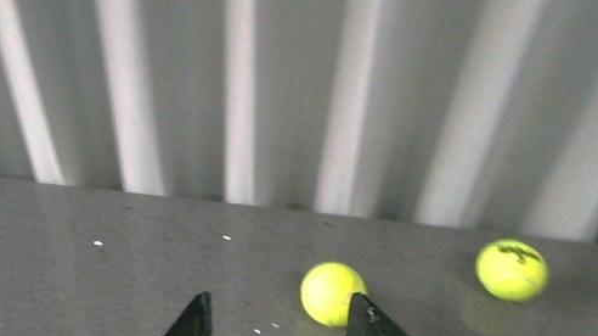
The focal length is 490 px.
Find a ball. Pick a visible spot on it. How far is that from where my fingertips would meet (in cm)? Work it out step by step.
Where the fingertips would meet: at (273, 313), depth ~ 10.2 cm
Ball: at (513, 273), depth ~ 53.5 cm
Ahead = object depth - fingertip depth = 53.5 - 10.2 = 43.3 cm
Right of the fingertips ~ 30.6 cm
Down from the fingertips ~ 4.8 cm
Total distance = sqrt(ahead**2 + right**2 + down**2) = sqrt(43.3**2 + 30.6**2 + 4.8**2) = 53.2 cm
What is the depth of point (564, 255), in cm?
64.2
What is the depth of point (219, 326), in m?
0.52
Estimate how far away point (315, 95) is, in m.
0.61
